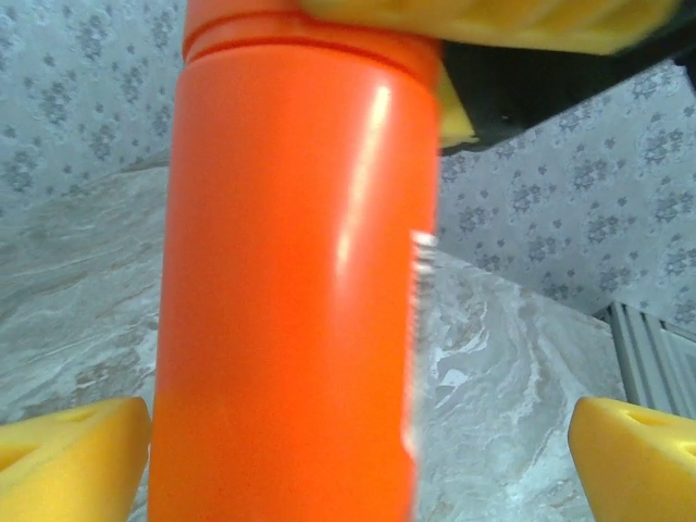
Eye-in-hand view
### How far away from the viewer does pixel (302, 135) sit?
approximately 66 millimeters

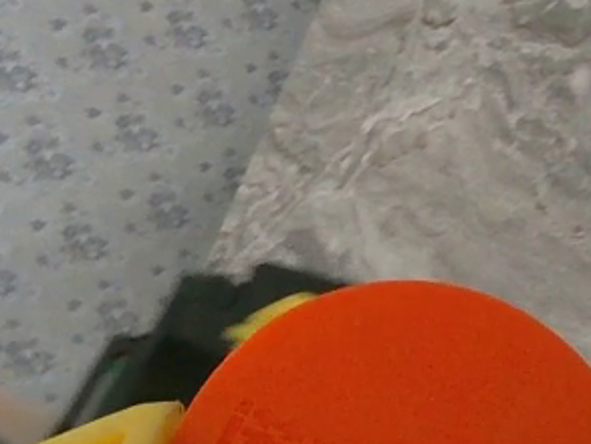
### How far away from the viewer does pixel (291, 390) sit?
approximately 79 millimeters

